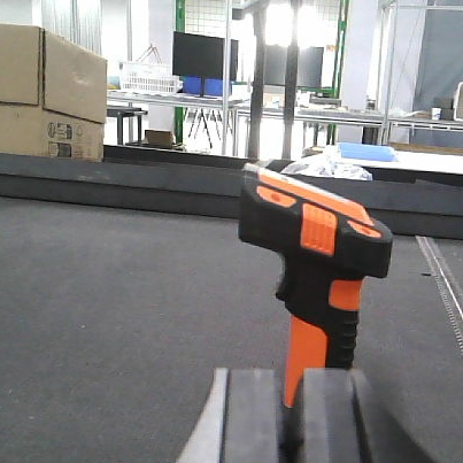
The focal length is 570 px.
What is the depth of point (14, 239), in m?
0.788
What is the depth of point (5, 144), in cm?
102.0
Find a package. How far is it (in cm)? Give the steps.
Position in the image: (6, 89)
Edge pixels: (6, 151), (17, 25)
Span in pixels = √((17 - 6)² + (151 - 25)²) = 126 px
Real span ≈ 21.6 cm
Depth = focal length × real span / span in pixels = 570 × 21.6 / 126 = 97.7 cm
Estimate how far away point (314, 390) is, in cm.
10.4
